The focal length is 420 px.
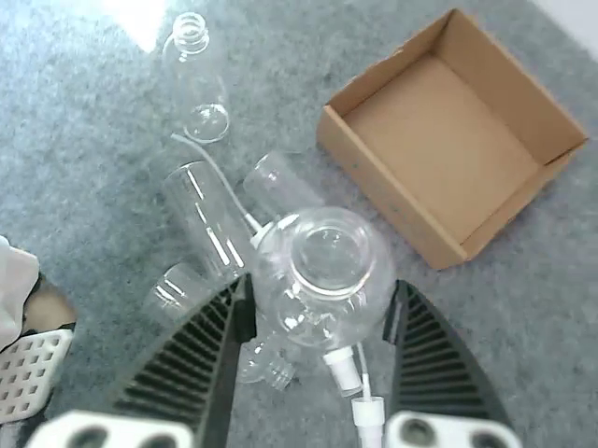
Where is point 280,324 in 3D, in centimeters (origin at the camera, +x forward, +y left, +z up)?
(12.8, 0.8, -3.0)

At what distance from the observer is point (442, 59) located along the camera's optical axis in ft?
1.321

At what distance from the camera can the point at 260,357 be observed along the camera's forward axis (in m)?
0.310

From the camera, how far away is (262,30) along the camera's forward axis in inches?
15.61

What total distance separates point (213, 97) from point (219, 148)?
50 millimetres

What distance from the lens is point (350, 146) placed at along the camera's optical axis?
321mm

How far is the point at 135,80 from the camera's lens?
367 mm

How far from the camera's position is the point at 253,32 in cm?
39.5

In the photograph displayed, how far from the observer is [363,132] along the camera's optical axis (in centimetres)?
37.5

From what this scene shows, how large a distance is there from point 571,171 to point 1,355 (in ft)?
1.582

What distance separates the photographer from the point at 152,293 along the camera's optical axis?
31.6 centimetres

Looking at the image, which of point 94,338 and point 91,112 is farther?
point 91,112

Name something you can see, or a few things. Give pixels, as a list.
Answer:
- clear bottle (322, 266)

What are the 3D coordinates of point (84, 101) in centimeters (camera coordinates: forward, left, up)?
(35.6, 18.8, 10.4)

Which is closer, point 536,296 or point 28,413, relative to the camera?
point 28,413

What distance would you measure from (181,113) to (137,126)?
0.038m
